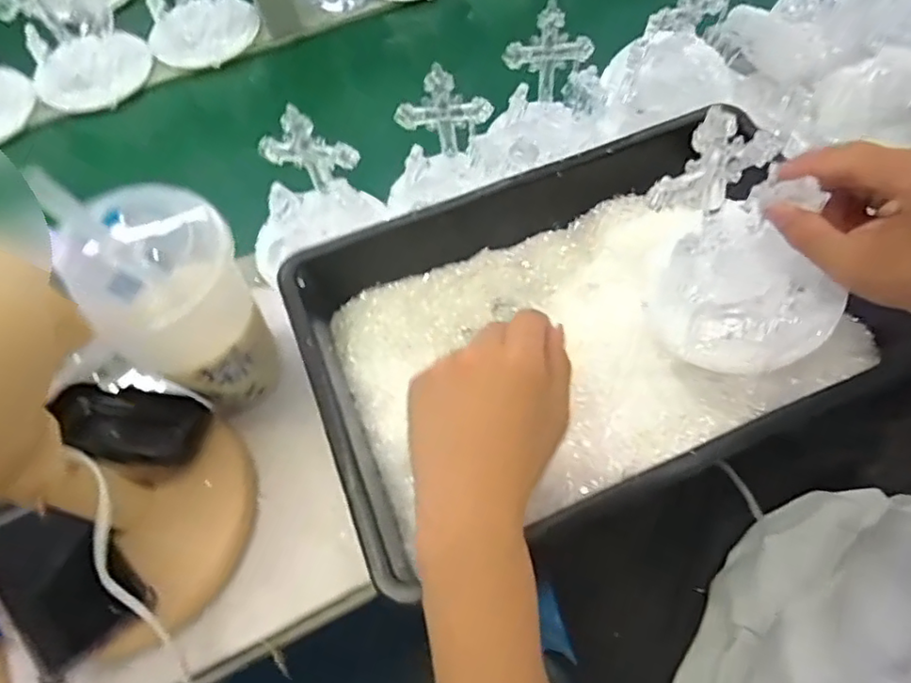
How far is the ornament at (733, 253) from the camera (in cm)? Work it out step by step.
Edge pixels: (727, 109), (727, 375)
Real size ≈ 16.0 cm
Size in pixels = 375 − 109 = 266 px
Focal length ≈ 590 px
Depth = focal length × real size ÷ size in pixels = 590 × 16.0 ÷ 266 = 35.5 cm
